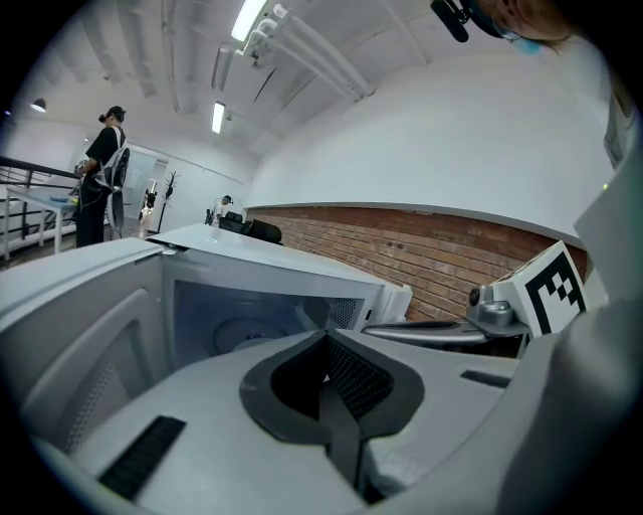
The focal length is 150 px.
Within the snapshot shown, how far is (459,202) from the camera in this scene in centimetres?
57.3

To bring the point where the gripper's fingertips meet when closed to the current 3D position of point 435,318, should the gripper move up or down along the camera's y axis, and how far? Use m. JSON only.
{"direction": "down", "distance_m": 0.284}

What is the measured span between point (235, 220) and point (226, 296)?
297.4 cm

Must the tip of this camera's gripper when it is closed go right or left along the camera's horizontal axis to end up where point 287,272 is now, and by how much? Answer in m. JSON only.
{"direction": "left", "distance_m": 0.049}

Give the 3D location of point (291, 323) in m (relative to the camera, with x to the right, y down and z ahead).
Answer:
(-0.091, 0.198, 0.414)

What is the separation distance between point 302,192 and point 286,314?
5.001ft

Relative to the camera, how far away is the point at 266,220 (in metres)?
2.703

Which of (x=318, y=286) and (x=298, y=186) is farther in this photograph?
(x=298, y=186)

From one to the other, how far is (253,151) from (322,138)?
3.129m

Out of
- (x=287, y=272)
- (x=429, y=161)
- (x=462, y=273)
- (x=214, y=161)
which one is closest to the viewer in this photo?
(x=287, y=272)

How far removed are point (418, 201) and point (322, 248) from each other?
91.0 cm

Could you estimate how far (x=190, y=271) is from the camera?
0.113 m

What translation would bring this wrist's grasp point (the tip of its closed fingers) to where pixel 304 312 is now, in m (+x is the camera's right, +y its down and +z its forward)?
(-0.060, 0.110, 0.307)

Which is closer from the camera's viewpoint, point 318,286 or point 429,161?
point 318,286

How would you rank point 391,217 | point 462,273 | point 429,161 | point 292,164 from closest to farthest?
point 462,273
point 429,161
point 391,217
point 292,164

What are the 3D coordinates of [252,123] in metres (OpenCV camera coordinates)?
(-1.504, -2.819, 2.464)

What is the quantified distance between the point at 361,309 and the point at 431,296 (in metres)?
0.687

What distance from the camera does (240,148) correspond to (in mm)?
3491

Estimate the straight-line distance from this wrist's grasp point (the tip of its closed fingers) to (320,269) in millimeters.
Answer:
102

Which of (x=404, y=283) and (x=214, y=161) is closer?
(x=404, y=283)

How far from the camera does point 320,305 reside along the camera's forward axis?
0.372 metres

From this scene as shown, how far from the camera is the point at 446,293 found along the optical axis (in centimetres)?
65.8

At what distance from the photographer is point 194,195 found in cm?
312.5

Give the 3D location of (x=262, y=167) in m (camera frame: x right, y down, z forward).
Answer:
(-1.590, -2.309, 3.525)

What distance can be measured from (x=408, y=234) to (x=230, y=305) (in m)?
0.973

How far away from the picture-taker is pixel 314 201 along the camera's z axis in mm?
1456

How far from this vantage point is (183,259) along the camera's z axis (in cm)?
10.7
